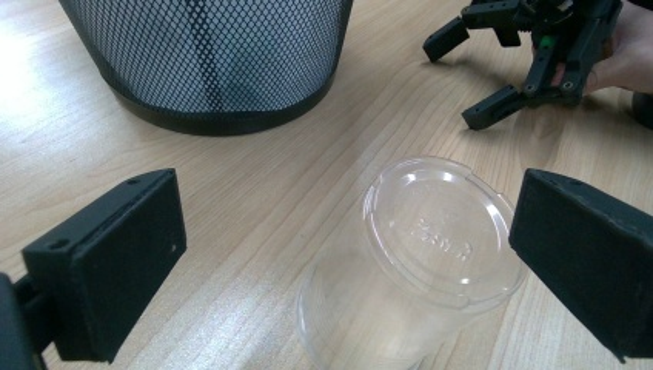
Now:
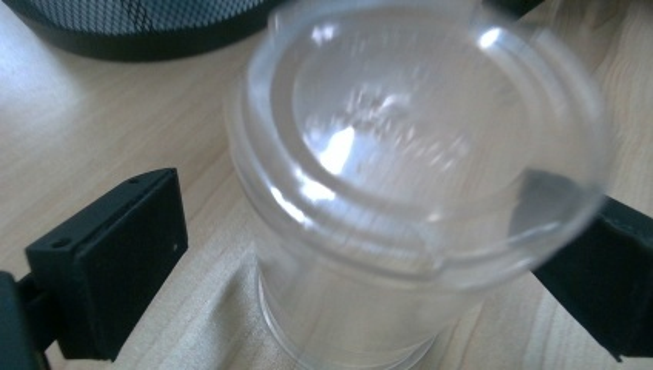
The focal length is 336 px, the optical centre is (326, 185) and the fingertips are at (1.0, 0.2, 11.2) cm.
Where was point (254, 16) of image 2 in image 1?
[298, 107]
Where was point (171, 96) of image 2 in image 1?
[229, 165]
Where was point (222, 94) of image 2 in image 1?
[268, 167]
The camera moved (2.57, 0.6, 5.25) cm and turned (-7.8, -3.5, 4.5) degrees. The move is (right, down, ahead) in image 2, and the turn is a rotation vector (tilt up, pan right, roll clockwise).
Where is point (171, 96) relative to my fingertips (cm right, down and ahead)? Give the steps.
Same point in image 1: (229, 165)
Lens distortion: small
Corrected for the turn = (229, 165) rotated by (7.8, 3.5, -4.5) degrees = (246, 126)
Parallax in x = 246 - 171 = 75 px
Pixels from centre = 246 - 326 = -80 px
Depth = (focal length · move right - pixels from centre · move ahead) / parallax = (336 · 2.57 - (-80) · 5.25) / 75 = (863.52 - (-420)) / 75 = 1283.52 / 75 = 17.1 cm
Right of the camera = (x - centre x) · depth / focal length = (171 - 326) · 17.1 / 336 = -7.9 cm
Down from the camera = (y - centre y) · depth / focal length = (96 - 185) · 17.1 / 336 = -4.5 cm
From the fingertips = (right, down, depth) - fingertips = (-7.9, -4.5, 17.1) - (1.0, 0.2, 11.2) = (-8.9, -4.7, 5.9) cm
Between the fingers? no
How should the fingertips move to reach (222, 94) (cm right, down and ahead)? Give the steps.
Same point in image 1: (268, 167)
Lens distortion: small
Corrected for the turn = (268, 167) rotated by (7.8, 3.5, -4.5) degrees = (285, 125)
Parallax in x = 285 - 222 = 63 px
Pixels from centre = 285 - 326 = -41 px
Depth = (focal length · move right - pixels from centre · move ahead) / parallax = (336 · 2.57 - (-41) · 5.25) / 63 = (863.52 - (-215.25)) / 63 = 1078.77 / 63 = 17.1 cm
Right of the camera = (x - centre x) · depth / focal length = (222 - 326) · 17.1 / 336 = -5.3 cm
Down from the camera = (y - centre y) · depth / focal length = (94 - 185) · 17.1 / 336 = -4.6 cm
From the fingertips = (right, down, depth) - fingertips = (-5.3, -4.6, 17.1) - (1.0, 0.2, 11.2) = (-6.3, -4.8, 5.9) cm
Between the fingers? no
